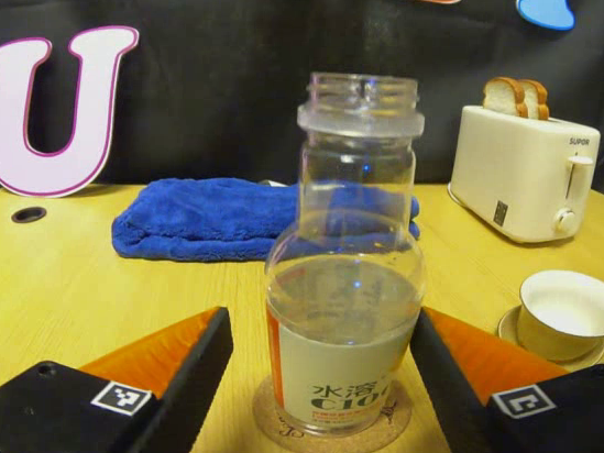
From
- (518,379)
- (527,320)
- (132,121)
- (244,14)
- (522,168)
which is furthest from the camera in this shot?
(132,121)

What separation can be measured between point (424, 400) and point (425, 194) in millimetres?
424

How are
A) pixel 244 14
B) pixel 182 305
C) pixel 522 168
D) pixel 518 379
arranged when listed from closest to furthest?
1. pixel 518 379
2. pixel 182 305
3. pixel 522 168
4. pixel 244 14

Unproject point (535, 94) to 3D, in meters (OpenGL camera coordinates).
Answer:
(0.310, 0.186, -0.359)

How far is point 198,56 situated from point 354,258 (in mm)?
440

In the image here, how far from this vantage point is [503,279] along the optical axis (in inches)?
11.72

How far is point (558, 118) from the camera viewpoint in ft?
1.621

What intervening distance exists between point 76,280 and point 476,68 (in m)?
0.635

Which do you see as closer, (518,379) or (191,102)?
(518,379)

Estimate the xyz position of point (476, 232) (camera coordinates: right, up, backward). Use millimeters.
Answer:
(216, -16, -401)

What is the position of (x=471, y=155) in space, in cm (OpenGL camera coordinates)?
(23.5, 10.5, -43.8)

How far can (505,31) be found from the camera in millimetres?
428

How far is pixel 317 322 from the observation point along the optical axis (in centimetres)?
10.9

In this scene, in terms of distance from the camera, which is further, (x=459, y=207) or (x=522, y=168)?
(x=459, y=207)

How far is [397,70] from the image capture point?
0.466 meters

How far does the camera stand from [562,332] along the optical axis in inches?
5.85

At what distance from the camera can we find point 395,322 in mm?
112

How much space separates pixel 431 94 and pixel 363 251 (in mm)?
497

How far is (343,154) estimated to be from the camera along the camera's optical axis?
9.1cm

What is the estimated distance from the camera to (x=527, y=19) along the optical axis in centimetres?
41.0

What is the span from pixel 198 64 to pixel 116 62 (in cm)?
12.2

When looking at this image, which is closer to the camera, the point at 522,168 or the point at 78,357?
the point at 78,357

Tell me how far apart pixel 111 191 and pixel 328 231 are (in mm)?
479
